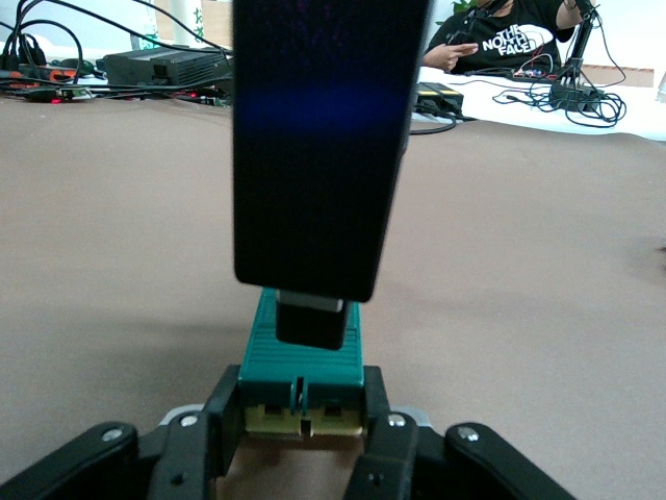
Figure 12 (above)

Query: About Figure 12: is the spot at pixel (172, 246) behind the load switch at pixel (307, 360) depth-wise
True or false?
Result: true
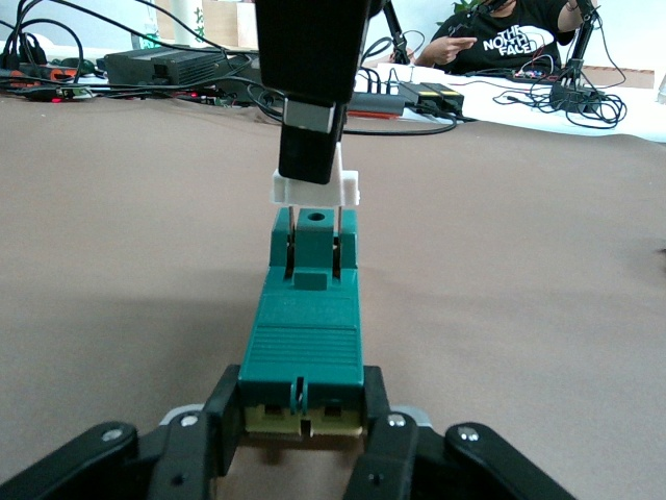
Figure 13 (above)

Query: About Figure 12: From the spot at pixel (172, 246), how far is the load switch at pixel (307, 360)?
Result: 0.158 m
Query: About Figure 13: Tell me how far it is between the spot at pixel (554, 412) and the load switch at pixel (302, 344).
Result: 0.109 m
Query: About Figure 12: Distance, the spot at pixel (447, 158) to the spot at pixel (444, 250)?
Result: 0.216 m
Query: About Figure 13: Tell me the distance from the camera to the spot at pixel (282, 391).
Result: 0.137 m
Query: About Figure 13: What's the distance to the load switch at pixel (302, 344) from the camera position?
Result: 0.150 m
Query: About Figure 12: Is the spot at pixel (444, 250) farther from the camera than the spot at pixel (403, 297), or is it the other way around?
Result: the spot at pixel (444, 250)
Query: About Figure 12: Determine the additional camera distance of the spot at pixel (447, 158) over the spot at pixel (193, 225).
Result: 0.168 m
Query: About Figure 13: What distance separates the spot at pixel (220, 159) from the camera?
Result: 0.411 m
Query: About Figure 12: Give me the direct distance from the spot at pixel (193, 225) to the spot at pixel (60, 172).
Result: 0.172 m
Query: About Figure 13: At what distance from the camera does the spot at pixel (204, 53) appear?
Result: 0.723 m
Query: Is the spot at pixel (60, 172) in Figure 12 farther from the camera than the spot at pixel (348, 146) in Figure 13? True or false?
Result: false
